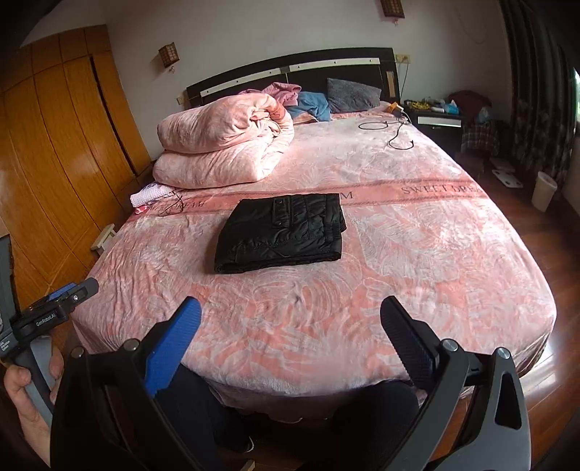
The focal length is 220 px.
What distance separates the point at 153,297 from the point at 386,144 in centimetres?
117.2

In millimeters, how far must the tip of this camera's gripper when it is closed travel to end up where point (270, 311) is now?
353

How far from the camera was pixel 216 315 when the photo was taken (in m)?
0.477

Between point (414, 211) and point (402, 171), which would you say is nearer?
point (414, 211)

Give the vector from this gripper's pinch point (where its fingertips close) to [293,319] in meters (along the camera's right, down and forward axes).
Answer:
(0.004, 0.129, 0.303)

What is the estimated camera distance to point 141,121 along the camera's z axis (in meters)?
1.945

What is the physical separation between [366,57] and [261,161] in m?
1.524

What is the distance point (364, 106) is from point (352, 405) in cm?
176.2

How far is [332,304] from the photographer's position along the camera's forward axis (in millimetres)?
438

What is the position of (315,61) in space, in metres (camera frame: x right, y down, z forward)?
(0.212, -1.517, 1.465)

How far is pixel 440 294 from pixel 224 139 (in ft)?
2.984

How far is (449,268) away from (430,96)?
2.031m

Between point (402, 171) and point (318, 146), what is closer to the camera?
point (402, 171)

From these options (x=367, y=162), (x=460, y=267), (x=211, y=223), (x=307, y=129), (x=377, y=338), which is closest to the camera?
(x=377, y=338)

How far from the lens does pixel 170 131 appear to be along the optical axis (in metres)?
0.918

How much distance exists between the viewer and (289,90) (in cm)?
151.1

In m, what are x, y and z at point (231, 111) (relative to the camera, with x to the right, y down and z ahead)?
(-0.243, -0.513, 0.777)

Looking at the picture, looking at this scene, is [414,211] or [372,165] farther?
[372,165]

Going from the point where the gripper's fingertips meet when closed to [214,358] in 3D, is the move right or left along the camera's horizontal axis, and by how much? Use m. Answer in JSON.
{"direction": "left", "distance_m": 0.155}

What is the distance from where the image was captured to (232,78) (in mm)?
1619

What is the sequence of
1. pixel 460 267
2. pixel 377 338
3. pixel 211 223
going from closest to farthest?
pixel 377 338, pixel 460 267, pixel 211 223

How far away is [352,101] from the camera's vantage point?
143.4cm

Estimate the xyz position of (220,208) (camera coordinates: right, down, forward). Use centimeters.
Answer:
(-26.8, -11.4, 81.5)

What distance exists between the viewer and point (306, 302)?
1.497ft

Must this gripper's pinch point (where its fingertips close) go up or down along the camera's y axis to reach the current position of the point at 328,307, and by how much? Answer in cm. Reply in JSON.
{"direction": "down", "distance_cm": 10.6}

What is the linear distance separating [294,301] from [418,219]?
1.358ft

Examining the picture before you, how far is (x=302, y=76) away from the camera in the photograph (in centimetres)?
155.5
